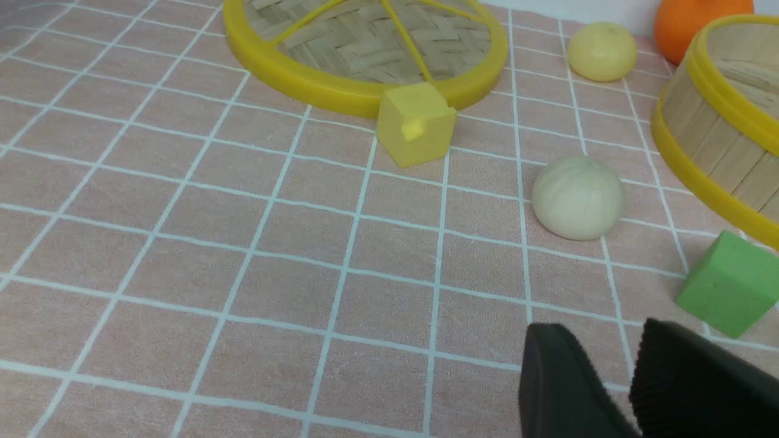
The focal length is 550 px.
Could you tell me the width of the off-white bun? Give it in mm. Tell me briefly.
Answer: I'd say 52 mm.
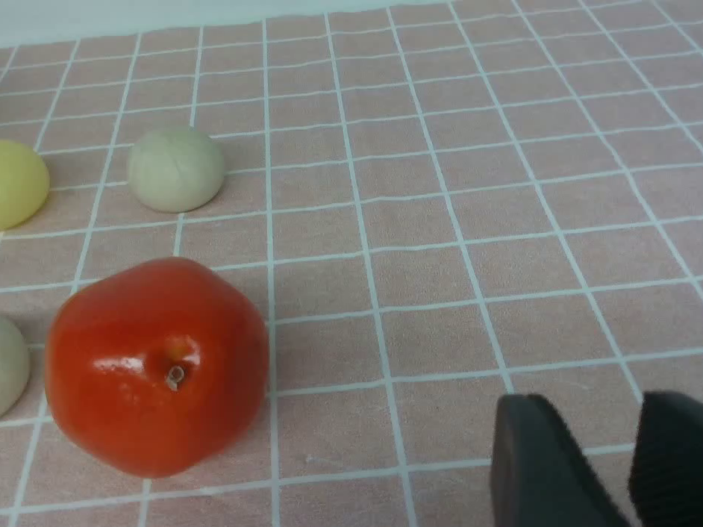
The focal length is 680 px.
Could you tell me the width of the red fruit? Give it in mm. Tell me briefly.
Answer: I'd say 76 mm.
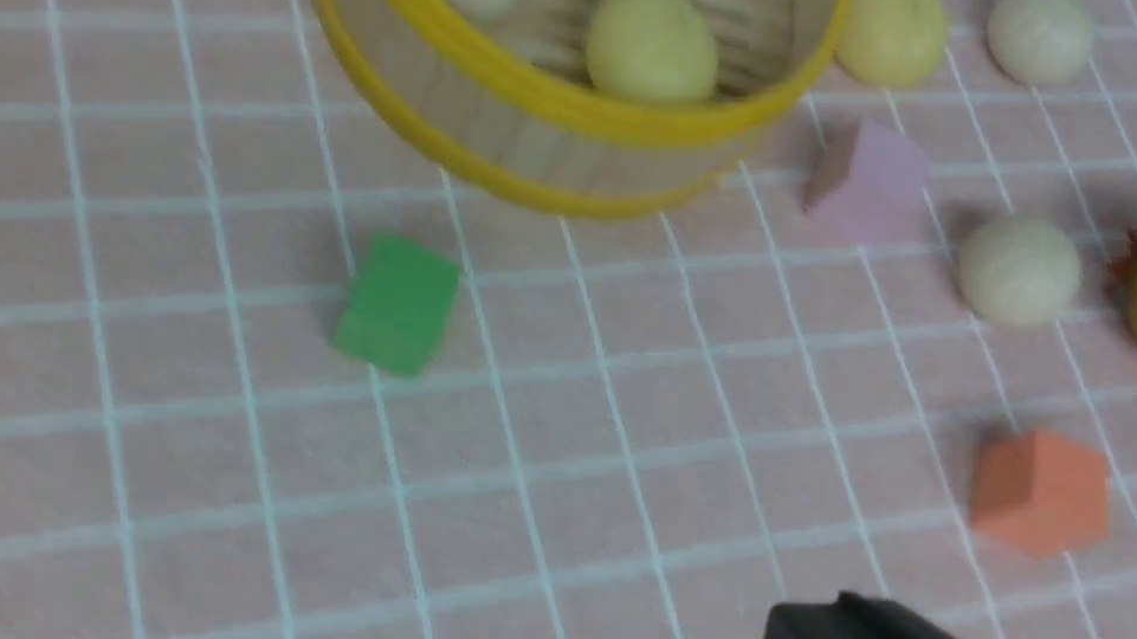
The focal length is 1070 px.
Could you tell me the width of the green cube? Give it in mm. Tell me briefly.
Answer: I'd say 39 mm.
